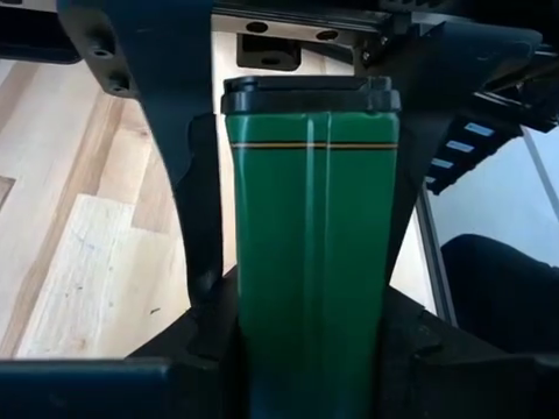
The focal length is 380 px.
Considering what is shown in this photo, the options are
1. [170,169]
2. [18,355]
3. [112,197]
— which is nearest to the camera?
[170,169]

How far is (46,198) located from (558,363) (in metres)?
0.304

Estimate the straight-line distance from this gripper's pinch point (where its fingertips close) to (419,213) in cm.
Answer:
32.4

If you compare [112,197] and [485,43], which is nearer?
[485,43]

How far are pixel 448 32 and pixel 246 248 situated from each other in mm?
65

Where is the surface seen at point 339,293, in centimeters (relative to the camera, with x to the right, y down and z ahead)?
(1.0, 1.5, 6.7)

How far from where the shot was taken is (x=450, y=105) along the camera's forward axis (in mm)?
96

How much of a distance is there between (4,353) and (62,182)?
12.5cm

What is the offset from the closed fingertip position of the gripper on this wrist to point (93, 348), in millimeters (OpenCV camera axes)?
(-121, 68, 121)

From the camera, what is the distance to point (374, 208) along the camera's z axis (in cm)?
6.4

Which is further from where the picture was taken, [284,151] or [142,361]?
[284,151]

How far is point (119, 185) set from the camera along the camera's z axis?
29.4 cm

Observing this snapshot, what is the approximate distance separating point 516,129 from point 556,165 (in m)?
1.981

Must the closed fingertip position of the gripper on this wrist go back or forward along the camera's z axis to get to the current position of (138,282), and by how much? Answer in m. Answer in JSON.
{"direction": "forward", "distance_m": 0.152}

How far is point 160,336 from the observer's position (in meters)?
0.064

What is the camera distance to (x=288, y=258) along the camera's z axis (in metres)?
0.065

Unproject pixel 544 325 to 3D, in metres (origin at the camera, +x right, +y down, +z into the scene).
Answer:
(0.448, 0.197, 0.660)

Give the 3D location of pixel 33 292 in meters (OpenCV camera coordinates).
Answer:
(-0.160, 0.054, 0.233)

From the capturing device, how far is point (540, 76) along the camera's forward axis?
12.4cm

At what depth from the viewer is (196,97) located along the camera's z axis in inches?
3.19

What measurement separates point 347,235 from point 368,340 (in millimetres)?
24

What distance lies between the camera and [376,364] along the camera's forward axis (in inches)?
2.93

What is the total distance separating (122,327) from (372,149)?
0.768ft

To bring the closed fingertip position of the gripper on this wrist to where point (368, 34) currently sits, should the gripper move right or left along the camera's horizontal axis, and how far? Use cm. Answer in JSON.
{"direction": "right", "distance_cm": 2.1}

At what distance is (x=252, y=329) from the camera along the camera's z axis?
67mm

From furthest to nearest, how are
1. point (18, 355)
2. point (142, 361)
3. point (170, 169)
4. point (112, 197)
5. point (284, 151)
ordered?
point (112, 197) > point (18, 355) > point (170, 169) > point (284, 151) > point (142, 361)

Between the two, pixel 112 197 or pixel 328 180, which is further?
pixel 112 197
